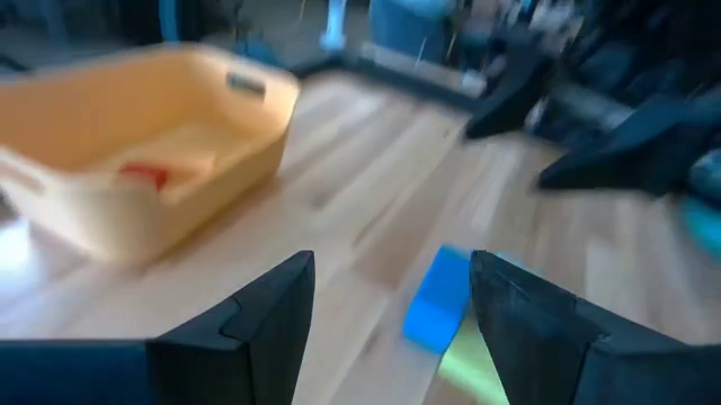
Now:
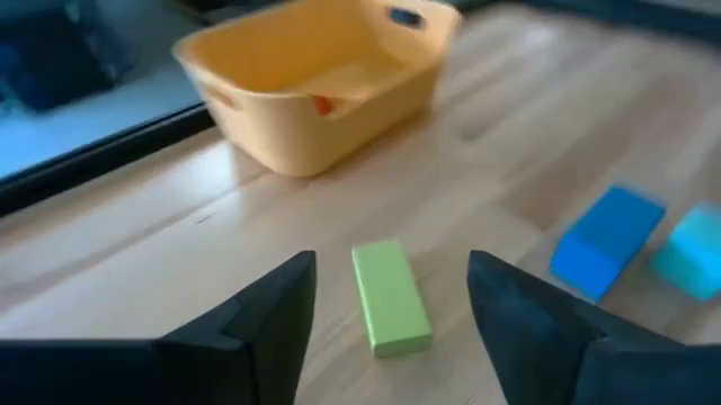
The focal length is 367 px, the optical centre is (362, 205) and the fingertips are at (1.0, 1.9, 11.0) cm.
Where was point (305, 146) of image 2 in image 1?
[141, 235]
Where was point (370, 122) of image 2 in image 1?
[216, 197]
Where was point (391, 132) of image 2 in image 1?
[238, 202]
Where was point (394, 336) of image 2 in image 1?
out of view
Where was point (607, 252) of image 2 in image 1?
[446, 308]
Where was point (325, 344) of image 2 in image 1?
out of view
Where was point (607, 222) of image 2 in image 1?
[442, 281]
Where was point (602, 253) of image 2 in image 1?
[442, 310]
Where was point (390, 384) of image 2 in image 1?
out of view
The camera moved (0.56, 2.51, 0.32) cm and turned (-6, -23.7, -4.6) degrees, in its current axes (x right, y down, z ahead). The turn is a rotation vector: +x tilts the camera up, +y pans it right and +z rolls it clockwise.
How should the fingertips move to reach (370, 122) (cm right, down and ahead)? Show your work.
In image 1: (216, 197)
Lens distortion: small
Corrected for the turn = (216, 197) rotated by (6, 23.7, 4.6) degrees = (377, 155)
Shift in y = 155 - 122 = 33 px
Pixels from centre = 155 - 205 = -50 px
Depth = (focal length * move down - pixels from centre * move ahead) / shift = (367 * 2.51 - (-50) * 0.32) / 33 = (921.17 - (-16)) / 33 = 937.17 / 33 = 28.4 cm
Right of the camera = (x - centre x) * depth / focal length = (370 - 362) * 28.4 / 367 = 0.6 cm
Down from the camera = (y - centre y) * depth / focal length = (122 - 205) * 28.4 / 367 = -6.4 cm
From the fingertips = (right, down, depth) - fingertips = (0.6, -6.4, 28.4) - (1.0, 1.9, 11.0) = (-0.4, -8.3, 17.4) cm
Between the fingers? no
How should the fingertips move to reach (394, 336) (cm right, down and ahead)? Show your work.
In image 1: out of view, so can't triangulate
Estimated depth ≈ 17.4 cm
Right of the camera = (x - centre x) * depth / focal length = (394 - 362) * 17.4 / 367 = 1.5 cm
Down from the camera = (y - centre y) * depth / focal length = (336 - 205) * 17.4 / 367 = 6.2 cm
From the fingertips = (right, down, depth) - fingertips = (1.5, 6.2, 17.4) - (1.0, 1.9, 11.0) = (0.5, 4.3, 6.4) cm
Between the fingers? no
